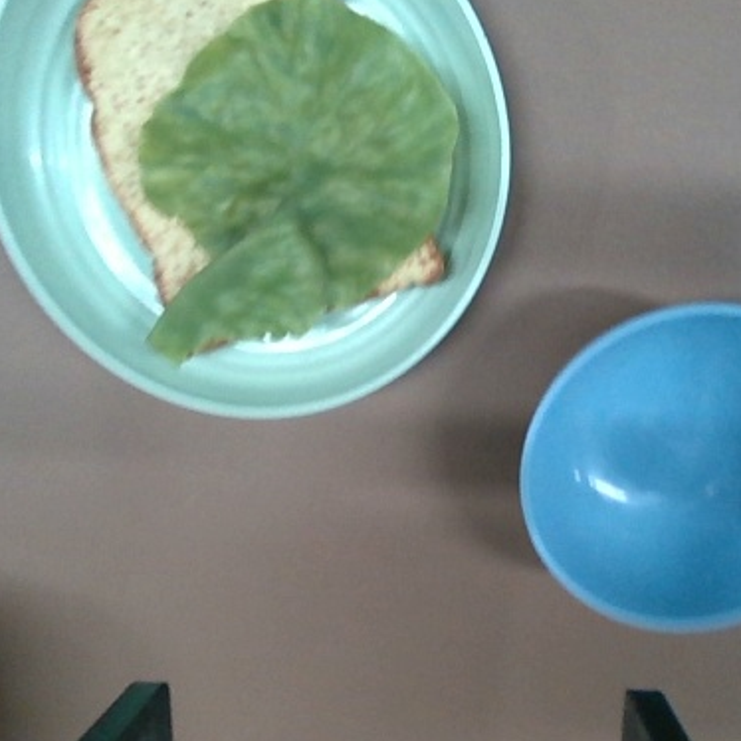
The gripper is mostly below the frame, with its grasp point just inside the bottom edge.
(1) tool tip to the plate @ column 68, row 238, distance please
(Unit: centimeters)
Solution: Roughly 24.5 centimeters
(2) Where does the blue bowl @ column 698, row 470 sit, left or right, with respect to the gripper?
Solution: Right
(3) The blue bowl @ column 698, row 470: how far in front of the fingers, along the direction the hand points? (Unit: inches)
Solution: Roughly 7.3 inches
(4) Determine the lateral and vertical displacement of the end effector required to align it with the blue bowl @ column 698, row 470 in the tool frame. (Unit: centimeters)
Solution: Right: 12.3 centimeters, up: 3.3 centimeters
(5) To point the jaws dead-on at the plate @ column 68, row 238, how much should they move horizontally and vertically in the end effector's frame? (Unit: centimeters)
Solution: Left: 14.1 centimeters, up: 13.0 centimeters
